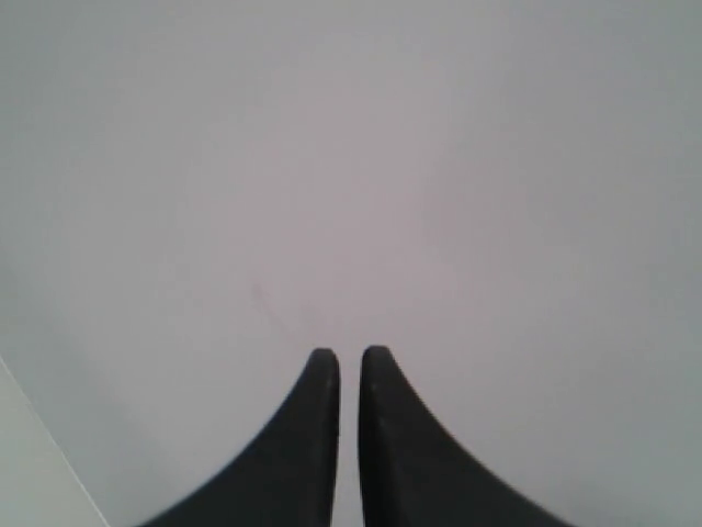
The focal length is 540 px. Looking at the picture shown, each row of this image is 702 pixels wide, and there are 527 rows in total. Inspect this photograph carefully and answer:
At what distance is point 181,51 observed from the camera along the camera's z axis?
733 mm

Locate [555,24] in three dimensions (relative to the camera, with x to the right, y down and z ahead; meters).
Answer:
(0.205, -0.216, 0.544)

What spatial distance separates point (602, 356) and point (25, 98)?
3.051ft

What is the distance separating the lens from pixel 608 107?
555 millimetres

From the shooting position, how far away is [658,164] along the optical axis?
557 millimetres

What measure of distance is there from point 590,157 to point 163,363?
71.8 centimetres

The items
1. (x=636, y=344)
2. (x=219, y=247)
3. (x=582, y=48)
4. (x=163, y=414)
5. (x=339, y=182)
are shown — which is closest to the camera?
(x=582, y=48)

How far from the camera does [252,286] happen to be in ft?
2.617

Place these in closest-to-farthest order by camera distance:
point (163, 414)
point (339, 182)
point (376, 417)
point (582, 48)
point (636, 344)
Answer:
point (376, 417) → point (582, 48) → point (636, 344) → point (339, 182) → point (163, 414)

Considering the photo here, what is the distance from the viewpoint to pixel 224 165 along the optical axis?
2.499ft

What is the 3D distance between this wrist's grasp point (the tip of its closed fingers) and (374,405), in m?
0.029

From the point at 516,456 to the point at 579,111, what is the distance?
429 mm

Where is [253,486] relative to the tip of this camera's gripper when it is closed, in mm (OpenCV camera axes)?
(-11, -2, -53)

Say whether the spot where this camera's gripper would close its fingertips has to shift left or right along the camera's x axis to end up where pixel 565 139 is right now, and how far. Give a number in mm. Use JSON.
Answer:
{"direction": "right", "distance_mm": 232}

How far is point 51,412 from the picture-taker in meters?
1.070

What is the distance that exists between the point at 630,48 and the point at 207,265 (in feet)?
2.000

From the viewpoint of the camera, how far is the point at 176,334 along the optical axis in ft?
2.890

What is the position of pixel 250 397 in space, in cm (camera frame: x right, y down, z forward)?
(-15.5, 24.6, 85.0)

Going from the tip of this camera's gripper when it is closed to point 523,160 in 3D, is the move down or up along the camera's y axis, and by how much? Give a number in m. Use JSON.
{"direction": "up", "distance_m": 0.122}

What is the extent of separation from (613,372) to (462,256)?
21.4 centimetres

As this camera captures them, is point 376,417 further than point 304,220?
No

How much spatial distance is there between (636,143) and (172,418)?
0.809 metres

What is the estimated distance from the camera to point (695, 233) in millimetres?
560

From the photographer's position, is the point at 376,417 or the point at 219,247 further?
the point at 219,247

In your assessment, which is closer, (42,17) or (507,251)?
(507,251)

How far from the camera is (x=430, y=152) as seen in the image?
64.1cm

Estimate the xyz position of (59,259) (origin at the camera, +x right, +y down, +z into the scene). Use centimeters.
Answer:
(-50.5, 3.2, 95.1)
